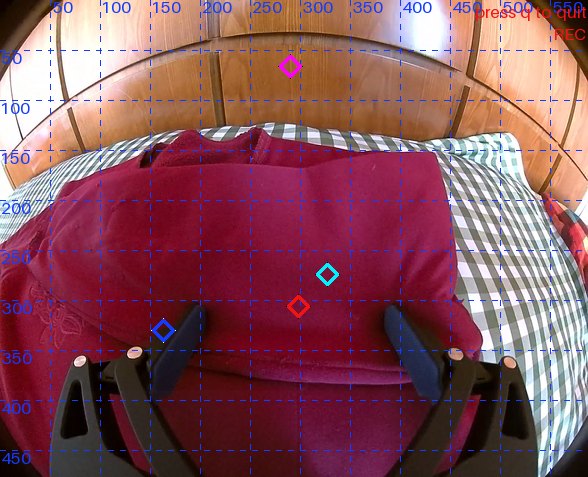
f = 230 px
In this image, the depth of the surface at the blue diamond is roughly 8cm.
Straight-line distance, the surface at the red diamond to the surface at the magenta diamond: 31cm.
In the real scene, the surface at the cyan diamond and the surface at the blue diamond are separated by 8cm, point to point.
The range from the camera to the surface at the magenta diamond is 24cm.
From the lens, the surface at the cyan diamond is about 11cm away.
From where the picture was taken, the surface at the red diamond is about 10cm away.
